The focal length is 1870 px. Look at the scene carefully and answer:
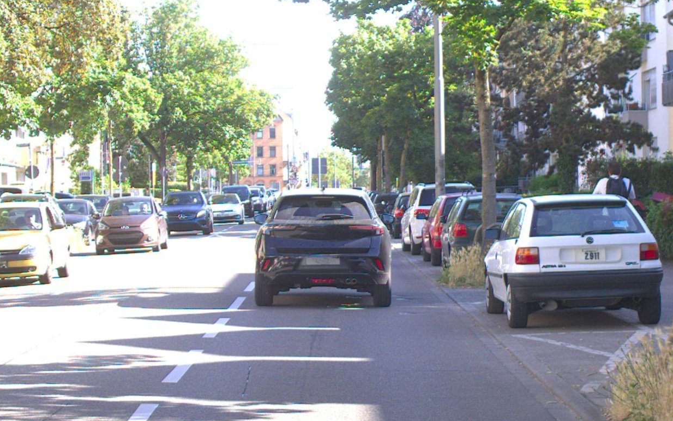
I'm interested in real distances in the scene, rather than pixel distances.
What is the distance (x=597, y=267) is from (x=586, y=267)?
116mm

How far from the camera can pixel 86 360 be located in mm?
16263

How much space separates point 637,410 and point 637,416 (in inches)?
1.5

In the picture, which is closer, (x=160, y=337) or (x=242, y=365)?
(x=242, y=365)

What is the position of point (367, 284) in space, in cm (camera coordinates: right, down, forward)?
(39, 93, 2343)

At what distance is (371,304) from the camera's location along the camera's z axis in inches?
968

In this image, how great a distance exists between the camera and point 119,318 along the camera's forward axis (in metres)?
21.3

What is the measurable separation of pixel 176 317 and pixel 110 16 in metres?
24.7

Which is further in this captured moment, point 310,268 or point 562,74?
point 562,74

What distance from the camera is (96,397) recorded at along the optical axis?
13.3 m

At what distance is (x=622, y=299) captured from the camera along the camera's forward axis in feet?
63.9

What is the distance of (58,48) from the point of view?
5046 cm

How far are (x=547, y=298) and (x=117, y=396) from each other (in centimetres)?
725

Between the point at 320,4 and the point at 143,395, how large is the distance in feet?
59.9

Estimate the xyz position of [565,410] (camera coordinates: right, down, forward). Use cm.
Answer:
(162, 140, 1322)

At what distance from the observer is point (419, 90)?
65.4 meters

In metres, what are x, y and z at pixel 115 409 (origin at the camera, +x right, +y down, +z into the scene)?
(-1.50, 1.34, 12.69)

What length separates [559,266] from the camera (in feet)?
63.8

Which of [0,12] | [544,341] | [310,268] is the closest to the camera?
[544,341]

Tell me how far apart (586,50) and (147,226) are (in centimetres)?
2258

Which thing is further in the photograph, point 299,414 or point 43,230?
point 43,230

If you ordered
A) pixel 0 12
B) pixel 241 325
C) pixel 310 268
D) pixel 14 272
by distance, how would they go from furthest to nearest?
pixel 0 12 → pixel 14 272 → pixel 310 268 → pixel 241 325

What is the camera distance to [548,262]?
64.0 ft
